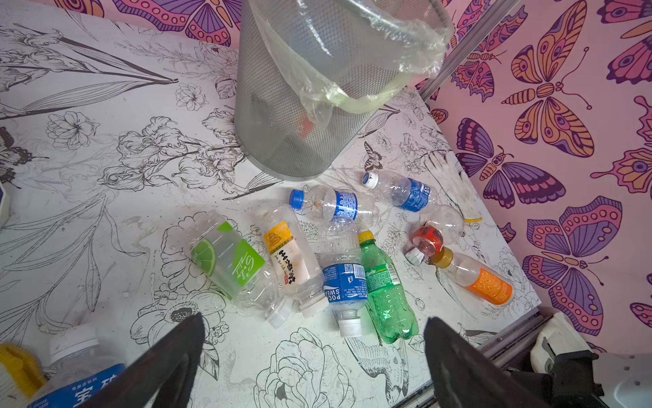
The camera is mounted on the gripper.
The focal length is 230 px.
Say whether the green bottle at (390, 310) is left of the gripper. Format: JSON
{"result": false}
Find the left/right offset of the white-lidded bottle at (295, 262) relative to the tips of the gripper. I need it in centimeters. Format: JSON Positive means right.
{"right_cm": -2.7}
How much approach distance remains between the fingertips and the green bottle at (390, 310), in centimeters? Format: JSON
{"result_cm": 17.0}
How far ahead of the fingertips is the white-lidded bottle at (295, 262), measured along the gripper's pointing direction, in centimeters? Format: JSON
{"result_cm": 18.5}
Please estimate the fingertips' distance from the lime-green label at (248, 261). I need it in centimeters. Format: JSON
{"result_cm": 20.9}
